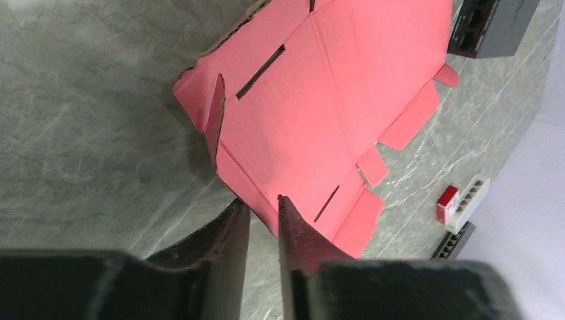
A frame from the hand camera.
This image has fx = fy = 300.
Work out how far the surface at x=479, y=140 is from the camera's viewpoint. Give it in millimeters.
458 mm
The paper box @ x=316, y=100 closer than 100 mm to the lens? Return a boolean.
false
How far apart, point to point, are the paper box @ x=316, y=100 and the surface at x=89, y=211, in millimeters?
125 mm
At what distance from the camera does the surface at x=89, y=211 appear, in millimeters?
119 mm
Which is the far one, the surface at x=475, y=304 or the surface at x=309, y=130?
the surface at x=309, y=130
